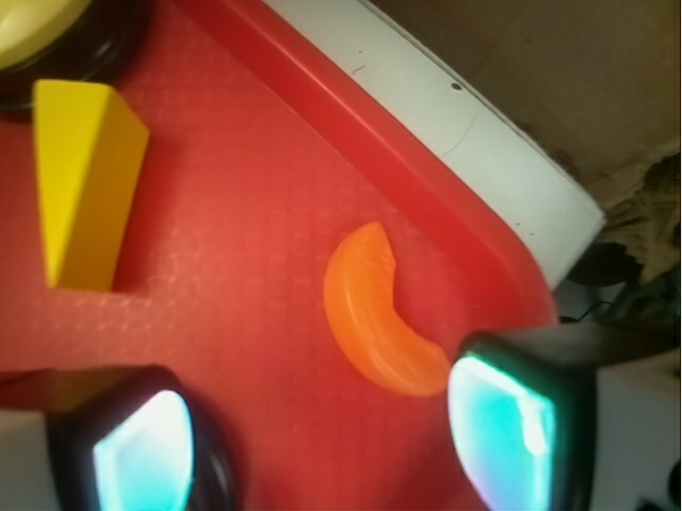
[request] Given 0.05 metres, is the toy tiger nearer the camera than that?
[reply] No toy tiger in view, so I can't say.
[request] Is the gap between the camera and the surface at [339, 306] smaller than 0.2 metres?
[reply] yes
[request] What depth does the camera see the surface at [606, 76] at? I need it in m. Roughly is fine.
[reply] 0.11 metres
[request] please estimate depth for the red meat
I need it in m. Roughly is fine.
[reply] No red meat in view, so I can't say.
